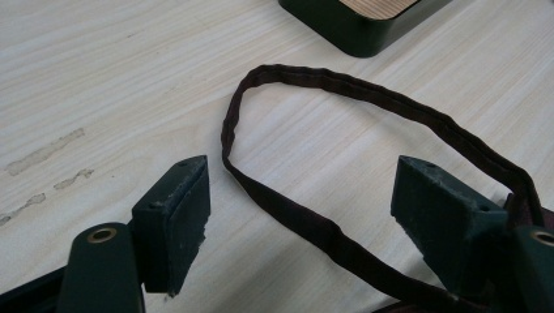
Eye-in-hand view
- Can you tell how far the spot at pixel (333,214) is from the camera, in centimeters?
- 14 centimeters
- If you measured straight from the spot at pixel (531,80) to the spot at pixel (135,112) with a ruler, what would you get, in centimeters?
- 27 centimeters
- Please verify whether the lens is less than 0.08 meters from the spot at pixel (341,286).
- Nope
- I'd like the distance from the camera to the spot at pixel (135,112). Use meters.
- 0.16 meters
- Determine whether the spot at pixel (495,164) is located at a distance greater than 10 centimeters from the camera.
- Yep
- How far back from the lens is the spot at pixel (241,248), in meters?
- 0.13 meters
